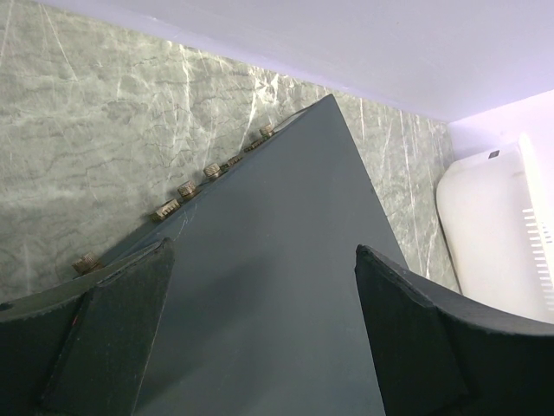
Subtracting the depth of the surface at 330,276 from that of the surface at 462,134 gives 57.6 centimeters.
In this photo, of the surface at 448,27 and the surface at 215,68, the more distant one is the surface at 448,27.
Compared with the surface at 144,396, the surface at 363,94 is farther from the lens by 32.4 centimeters.
